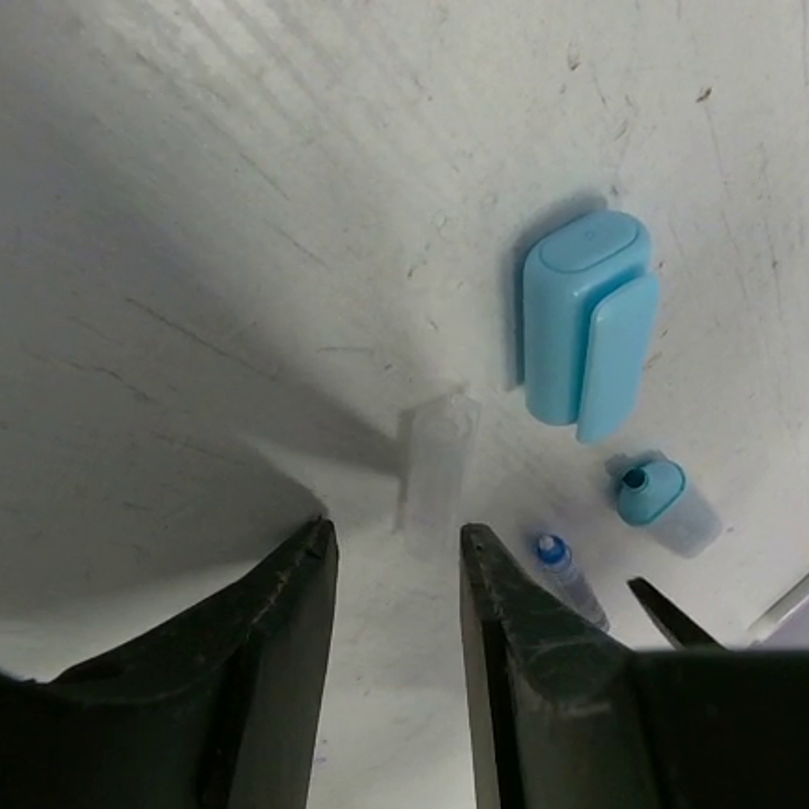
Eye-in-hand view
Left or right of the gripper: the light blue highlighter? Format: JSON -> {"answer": "right"}
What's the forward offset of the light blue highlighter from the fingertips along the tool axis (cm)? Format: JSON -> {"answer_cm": 1.5}
